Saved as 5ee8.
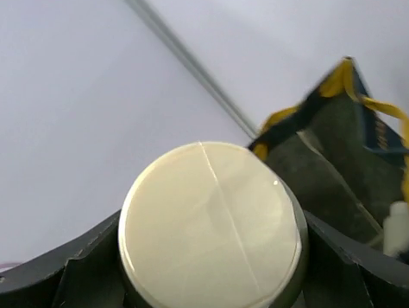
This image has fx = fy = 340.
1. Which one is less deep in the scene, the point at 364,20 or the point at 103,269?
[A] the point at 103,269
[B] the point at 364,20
[A] the point at 103,269
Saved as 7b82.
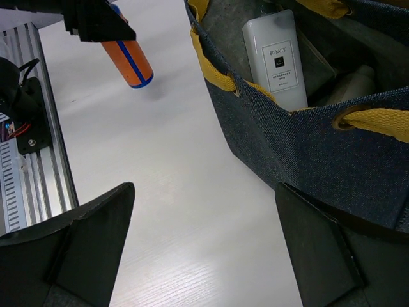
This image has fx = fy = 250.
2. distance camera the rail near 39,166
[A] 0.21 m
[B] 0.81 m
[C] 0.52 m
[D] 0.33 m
[C] 0.52 m
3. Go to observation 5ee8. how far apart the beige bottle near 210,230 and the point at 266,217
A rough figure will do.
0.02 m
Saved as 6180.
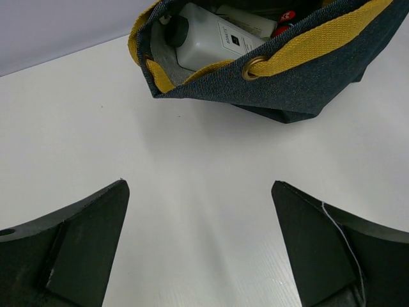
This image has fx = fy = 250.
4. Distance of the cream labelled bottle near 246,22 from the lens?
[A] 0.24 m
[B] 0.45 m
[B] 0.45 m
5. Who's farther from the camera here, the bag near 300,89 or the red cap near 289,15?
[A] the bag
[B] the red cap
[B] the red cap
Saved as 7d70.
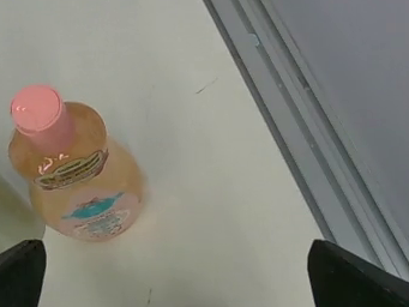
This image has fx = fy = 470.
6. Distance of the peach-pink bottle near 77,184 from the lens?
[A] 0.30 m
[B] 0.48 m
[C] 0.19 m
[A] 0.30 m
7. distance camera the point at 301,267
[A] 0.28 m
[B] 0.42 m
[B] 0.42 m
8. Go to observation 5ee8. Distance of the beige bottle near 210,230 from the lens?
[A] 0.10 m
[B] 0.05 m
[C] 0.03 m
[A] 0.10 m
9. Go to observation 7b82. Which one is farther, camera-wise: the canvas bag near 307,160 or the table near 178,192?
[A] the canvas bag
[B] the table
[B] the table
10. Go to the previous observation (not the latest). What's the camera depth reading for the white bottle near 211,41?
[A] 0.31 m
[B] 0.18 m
[A] 0.31 m
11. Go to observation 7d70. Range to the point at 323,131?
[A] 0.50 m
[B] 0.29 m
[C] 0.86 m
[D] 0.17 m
[A] 0.50 m
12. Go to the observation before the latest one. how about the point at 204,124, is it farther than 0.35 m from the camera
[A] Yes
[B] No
[A] Yes
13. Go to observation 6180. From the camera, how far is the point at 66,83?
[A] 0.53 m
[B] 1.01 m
[A] 0.53 m
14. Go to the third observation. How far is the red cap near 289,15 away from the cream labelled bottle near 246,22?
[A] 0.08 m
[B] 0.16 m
[A] 0.08 m
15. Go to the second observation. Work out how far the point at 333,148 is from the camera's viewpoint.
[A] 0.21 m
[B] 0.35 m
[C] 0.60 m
[A] 0.21 m
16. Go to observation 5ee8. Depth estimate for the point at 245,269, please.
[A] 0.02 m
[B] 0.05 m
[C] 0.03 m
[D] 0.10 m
[D] 0.10 m
